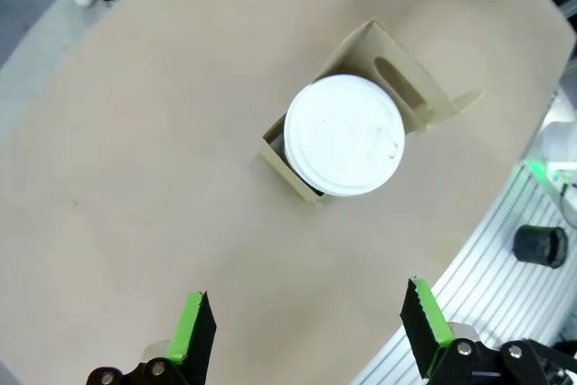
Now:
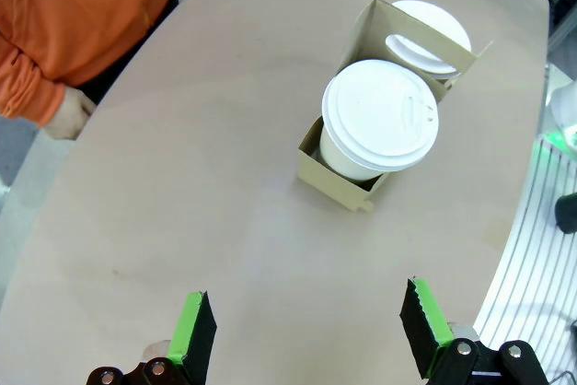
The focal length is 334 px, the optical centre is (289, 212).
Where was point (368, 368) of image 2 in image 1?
[293, 348]
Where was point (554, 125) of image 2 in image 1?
[540, 156]
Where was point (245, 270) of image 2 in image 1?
[197, 236]
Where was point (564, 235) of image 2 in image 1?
[517, 261]
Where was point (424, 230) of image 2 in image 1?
[375, 234]
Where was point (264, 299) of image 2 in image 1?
[210, 267]
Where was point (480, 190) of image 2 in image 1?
[441, 208]
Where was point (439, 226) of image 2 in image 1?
[390, 233]
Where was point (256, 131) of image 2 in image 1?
[235, 100]
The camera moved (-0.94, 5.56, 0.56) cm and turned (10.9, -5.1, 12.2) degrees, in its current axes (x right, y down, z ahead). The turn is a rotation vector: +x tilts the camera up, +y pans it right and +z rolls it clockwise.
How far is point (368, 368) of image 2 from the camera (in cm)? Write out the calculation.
In image 1: (293, 348)
Lens distortion: too large to triangulate
Estimated depth ≈ 35.8 cm
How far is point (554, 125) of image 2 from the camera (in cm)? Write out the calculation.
In image 1: (540, 156)
Lens distortion: too large to triangulate
Estimated depth ≈ 57.9 cm
